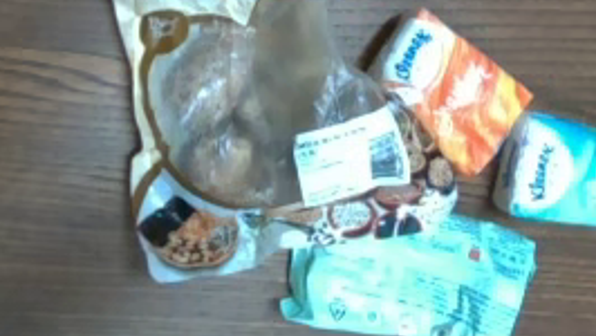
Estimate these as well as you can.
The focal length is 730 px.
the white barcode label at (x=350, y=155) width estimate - 3.2cm
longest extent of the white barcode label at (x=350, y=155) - 4.6cm
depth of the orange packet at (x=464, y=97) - 35.1cm
